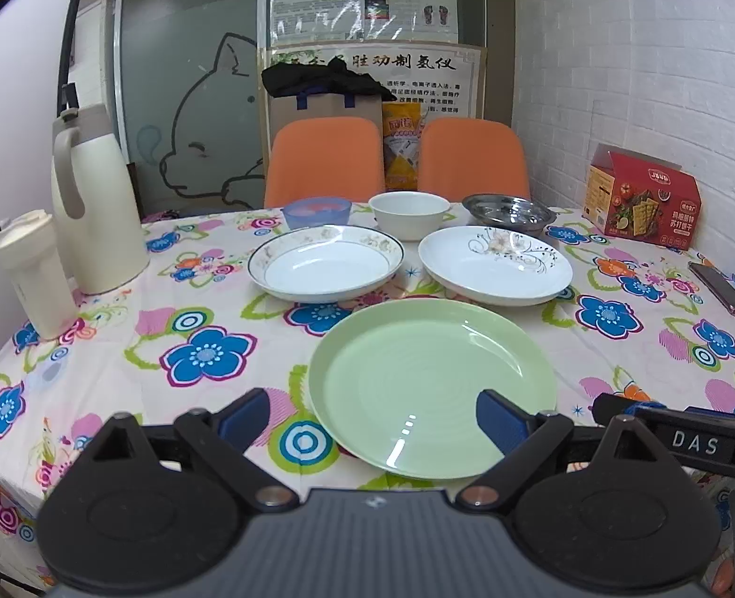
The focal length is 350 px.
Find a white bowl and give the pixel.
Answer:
(409, 214)

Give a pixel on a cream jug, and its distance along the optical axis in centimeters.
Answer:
(93, 202), 33.0 centimeters

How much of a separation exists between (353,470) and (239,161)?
1.568m

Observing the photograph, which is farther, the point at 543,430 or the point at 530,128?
the point at 530,128

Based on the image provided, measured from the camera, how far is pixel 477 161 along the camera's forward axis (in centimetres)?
99.5

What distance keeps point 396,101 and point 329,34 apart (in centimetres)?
41.8

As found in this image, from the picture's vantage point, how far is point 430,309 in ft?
1.034

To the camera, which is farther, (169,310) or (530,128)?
(530,128)

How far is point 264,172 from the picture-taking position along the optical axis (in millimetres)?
1486

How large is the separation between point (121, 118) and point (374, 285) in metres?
1.780

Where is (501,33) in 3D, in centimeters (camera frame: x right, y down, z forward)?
(55.7, -114.1, 110.2)

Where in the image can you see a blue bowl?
(317, 212)

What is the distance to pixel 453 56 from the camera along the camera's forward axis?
1.178 metres

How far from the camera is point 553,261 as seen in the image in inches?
14.93

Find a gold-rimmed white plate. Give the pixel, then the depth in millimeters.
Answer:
[327,263], 421 millimeters

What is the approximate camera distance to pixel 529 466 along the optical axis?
0.066 m

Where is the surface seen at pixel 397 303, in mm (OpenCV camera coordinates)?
(27, 4, 314)

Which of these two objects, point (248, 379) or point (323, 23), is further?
point (323, 23)

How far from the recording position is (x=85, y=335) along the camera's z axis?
11.99 inches

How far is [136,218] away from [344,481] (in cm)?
46.0

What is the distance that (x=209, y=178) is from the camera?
147.9 cm

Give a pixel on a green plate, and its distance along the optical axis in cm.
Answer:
[432,386], 25.3 cm

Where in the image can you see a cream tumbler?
[31, 273]
